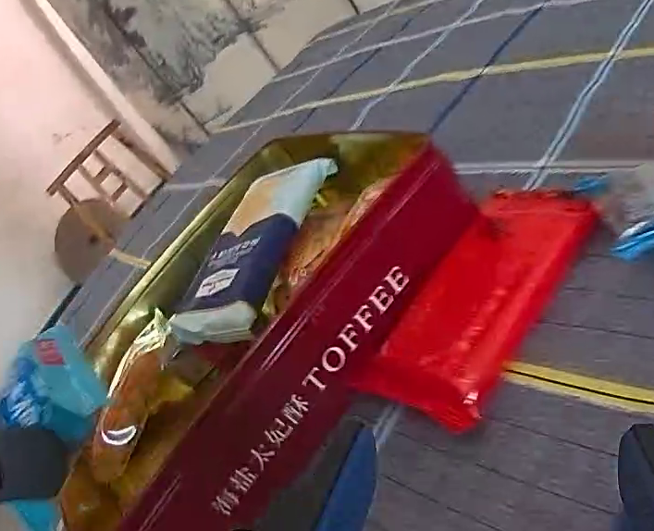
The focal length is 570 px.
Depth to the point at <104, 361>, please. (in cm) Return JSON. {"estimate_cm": 34.1}
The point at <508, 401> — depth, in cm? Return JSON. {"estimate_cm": 18.1}
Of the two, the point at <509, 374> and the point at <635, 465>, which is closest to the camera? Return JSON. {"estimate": "point at <635, 465>"}
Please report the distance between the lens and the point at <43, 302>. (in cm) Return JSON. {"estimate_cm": 300.4}
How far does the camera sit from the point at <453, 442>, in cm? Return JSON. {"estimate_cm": 18.5}
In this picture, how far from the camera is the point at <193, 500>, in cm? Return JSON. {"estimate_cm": 19.8}
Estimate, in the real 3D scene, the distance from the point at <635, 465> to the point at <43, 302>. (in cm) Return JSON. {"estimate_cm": 338.9}
